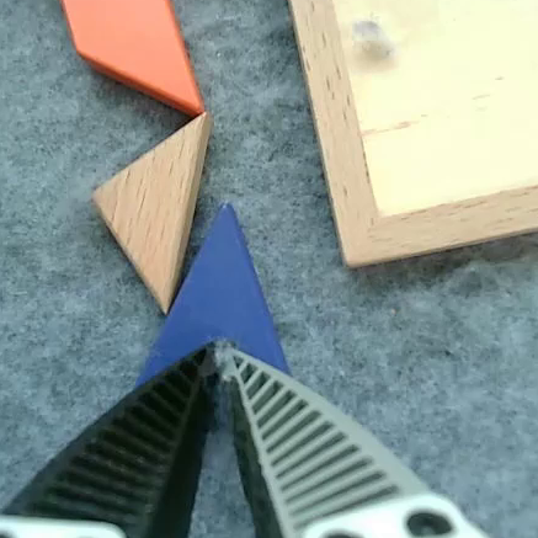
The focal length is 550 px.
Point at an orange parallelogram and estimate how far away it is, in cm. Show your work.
Location: (128, 37)
Endpoints: (88, 61), (179, 31)
Span in pixels = sqrt((179 - 88)^2 + (61 - 31)^2) = 96 px
Real span ≈ 2.3 cm
Depth = focal length * real span / span in pixels = 550 * 2.3 / 96 = 13.2 cm
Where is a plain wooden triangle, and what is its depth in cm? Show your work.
Location: (155, 209)
Endpoints: (95, 193), (193, 214)
Span in pixels = sqrt((193 - 95)^2 + (214 - 193)^2) = 100 px
Real span ≈ 2.4 cm
Depth = focal length * real span / span in pixels = 550 * 2.4 / 100 = 13.2 cm
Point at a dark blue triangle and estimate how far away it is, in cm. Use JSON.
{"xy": [219, 296], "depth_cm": 12.8}
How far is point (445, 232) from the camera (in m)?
0.125
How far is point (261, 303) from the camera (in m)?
0.128
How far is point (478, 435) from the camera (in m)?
0.127
